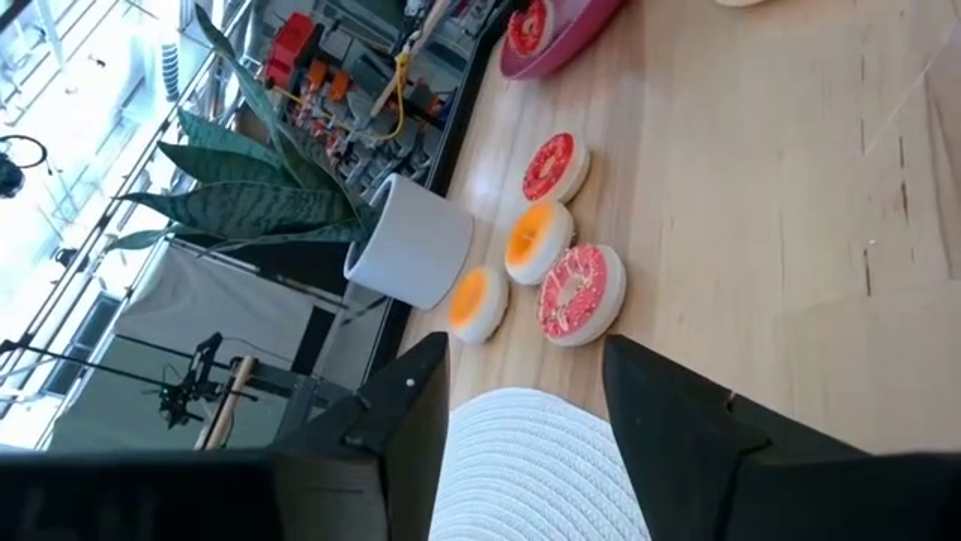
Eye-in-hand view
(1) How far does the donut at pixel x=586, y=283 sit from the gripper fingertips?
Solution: 10.6cm
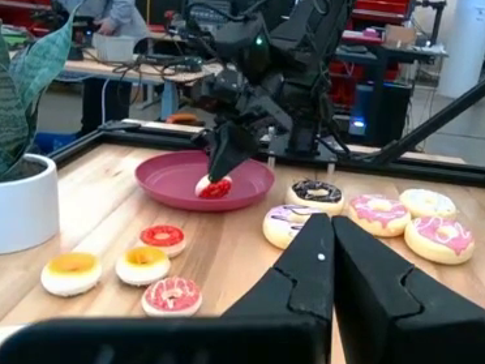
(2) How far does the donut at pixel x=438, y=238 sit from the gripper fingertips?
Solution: 42.2cm
